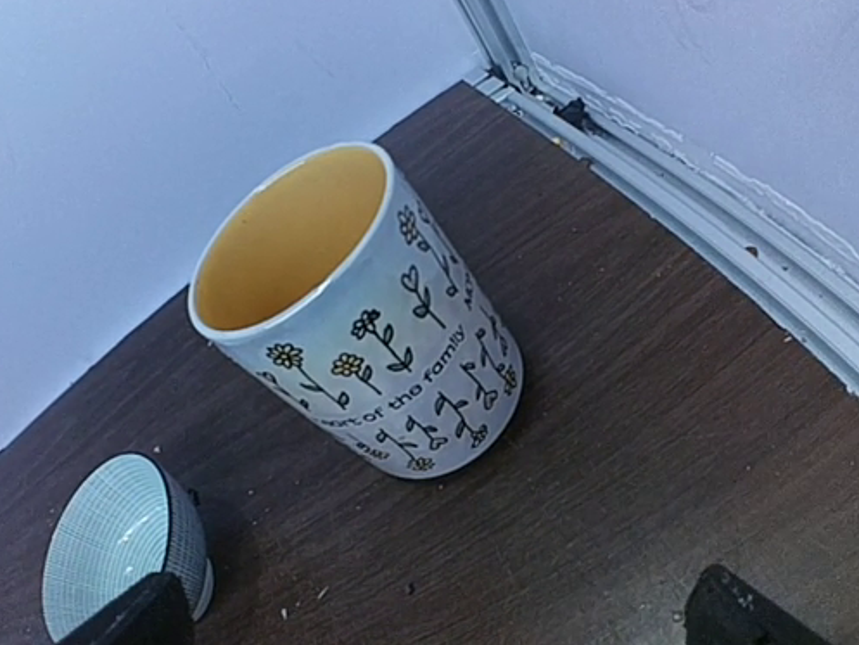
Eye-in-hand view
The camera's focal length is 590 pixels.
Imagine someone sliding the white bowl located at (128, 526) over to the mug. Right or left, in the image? right
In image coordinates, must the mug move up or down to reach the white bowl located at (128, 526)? down
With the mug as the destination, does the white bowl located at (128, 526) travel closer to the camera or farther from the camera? closer
